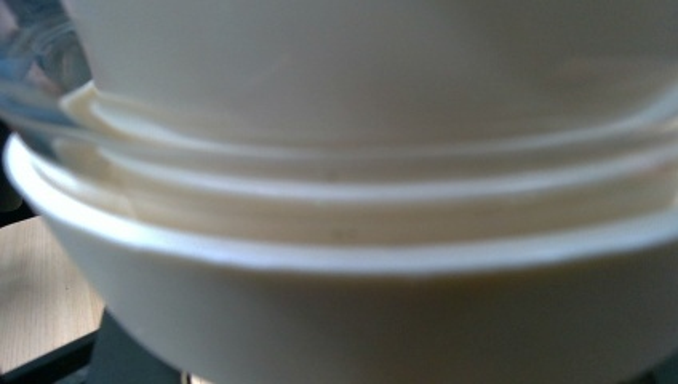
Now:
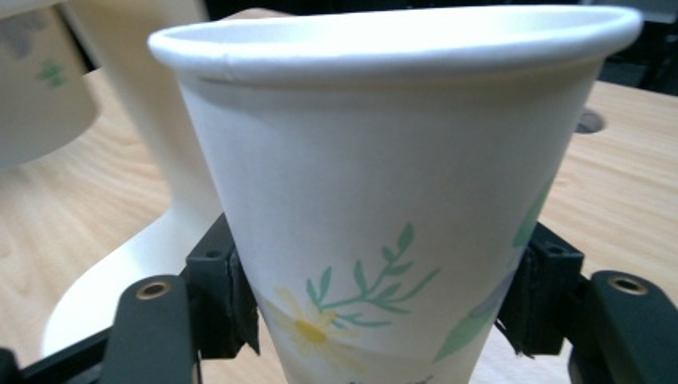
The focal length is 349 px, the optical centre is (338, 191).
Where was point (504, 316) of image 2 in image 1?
out of view
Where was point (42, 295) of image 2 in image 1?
out of view
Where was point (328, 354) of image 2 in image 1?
out of view
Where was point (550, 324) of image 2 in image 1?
moved
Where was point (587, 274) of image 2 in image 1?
out of view
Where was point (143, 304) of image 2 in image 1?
on the gripper
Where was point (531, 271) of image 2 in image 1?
out of view
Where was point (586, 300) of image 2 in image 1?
out of view
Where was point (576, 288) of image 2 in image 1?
out of view
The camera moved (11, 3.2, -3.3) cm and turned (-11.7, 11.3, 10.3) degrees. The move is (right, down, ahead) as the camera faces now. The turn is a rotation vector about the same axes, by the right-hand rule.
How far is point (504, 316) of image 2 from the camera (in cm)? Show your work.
Match in image 1: out of view, so can't triangulate
Depth by eye ≈ 8.0 cm
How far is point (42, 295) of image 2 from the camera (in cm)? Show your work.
Match in image 1: out of view, so can't triangulate
Depth by eye ≈ 22.4 cm
